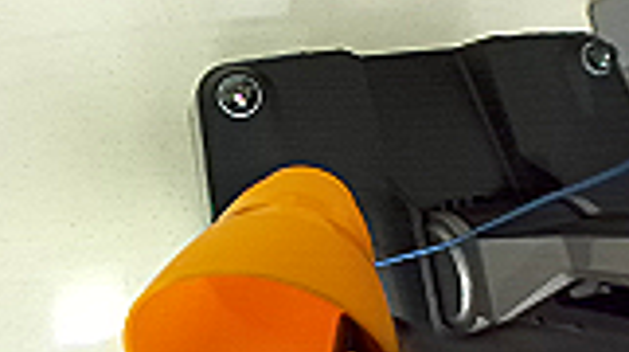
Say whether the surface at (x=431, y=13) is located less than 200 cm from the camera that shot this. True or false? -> True
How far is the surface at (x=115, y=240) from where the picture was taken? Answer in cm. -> 68.7 cm
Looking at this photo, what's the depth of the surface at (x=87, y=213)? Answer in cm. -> 67.7 cm
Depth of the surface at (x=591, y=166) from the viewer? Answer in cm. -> 49.9 cm
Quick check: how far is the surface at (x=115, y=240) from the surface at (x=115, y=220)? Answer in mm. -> 38 mm
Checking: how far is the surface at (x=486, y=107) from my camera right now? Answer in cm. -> 52.1 cm
